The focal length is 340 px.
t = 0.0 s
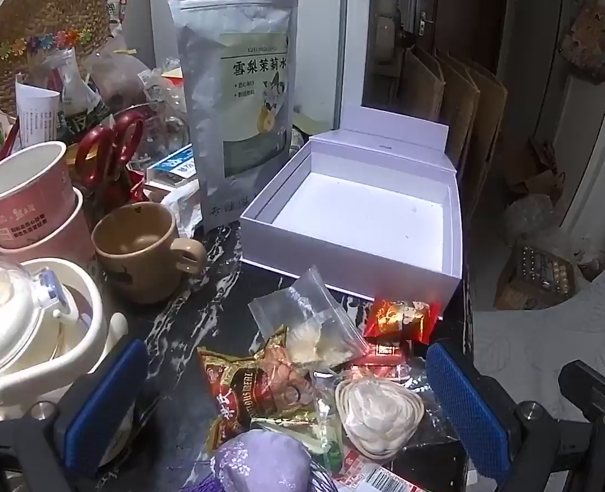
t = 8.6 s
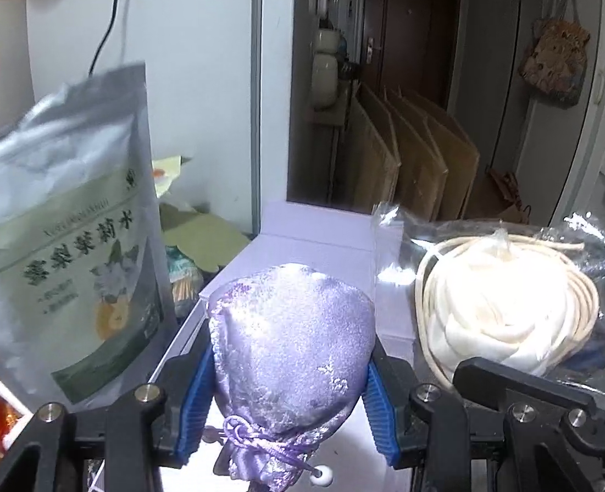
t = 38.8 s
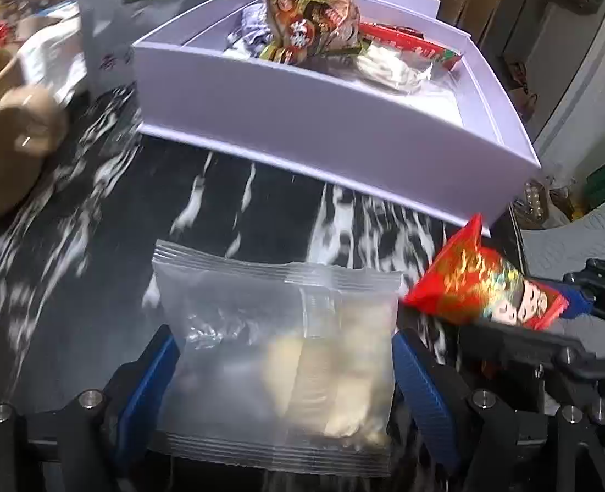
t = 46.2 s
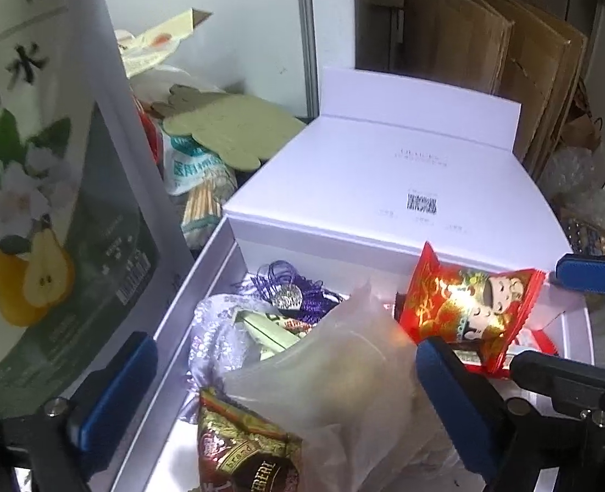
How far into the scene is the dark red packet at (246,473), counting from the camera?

10.7 centimetres

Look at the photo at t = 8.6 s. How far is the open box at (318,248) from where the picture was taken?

50.8 centimetres

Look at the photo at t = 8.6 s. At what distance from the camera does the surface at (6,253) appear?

13.8 centimetres

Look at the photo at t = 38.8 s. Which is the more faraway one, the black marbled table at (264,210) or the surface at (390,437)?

the black marbled table at (264,210)

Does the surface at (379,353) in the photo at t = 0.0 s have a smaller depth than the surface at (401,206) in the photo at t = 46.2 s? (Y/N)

N

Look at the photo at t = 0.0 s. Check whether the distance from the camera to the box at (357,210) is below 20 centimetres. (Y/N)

N

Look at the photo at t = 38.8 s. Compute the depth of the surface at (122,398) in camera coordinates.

7.0 centimetres

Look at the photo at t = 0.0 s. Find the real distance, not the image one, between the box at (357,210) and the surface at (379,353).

22.1 centimetres

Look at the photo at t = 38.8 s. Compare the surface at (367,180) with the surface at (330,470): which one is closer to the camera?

the surface at (330,470)

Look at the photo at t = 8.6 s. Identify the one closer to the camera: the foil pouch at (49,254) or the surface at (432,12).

the foil pouch at (49,254)

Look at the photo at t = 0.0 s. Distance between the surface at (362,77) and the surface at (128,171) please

48.5 centimetres

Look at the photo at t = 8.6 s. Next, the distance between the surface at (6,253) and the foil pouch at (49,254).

3.2 centimetres

